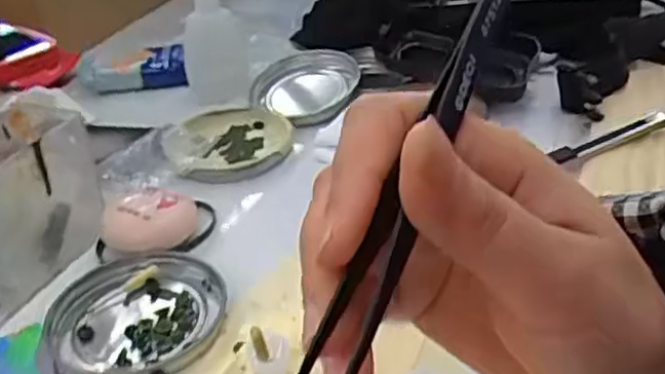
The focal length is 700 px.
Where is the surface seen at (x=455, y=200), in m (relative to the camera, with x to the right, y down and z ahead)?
(0.027, 0.003, 0.156)

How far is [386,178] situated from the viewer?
0.171 metres

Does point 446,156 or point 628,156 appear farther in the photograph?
point 628,156

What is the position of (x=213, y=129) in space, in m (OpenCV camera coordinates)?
(-0.080, -0.039, 0.475)

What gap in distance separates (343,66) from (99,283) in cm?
25.8

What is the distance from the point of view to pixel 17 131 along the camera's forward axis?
39.6 centimetres

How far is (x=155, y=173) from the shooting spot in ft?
1.368

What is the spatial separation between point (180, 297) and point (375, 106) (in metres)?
0.195

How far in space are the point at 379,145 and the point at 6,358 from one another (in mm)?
222

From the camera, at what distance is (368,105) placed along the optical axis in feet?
0.577

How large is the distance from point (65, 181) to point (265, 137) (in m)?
0.137

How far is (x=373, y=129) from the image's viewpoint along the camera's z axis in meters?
0.172

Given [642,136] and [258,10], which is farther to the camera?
[258,10]

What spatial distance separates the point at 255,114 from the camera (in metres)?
0.475

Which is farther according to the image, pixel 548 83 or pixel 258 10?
pixel 258 10

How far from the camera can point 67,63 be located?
1.905ft

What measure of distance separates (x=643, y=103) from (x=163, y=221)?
0.323 m

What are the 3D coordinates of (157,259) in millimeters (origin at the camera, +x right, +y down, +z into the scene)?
(-87, 36, 350)

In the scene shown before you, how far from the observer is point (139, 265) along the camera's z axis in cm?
34.8

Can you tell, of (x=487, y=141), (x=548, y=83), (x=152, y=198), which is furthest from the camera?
(x=548, y=83)

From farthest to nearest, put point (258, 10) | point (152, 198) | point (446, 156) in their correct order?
point (258, 10) → point (152, 198) → point (446, 156)

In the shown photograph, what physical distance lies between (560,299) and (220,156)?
314 millimetres

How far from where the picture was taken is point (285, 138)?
0.455m
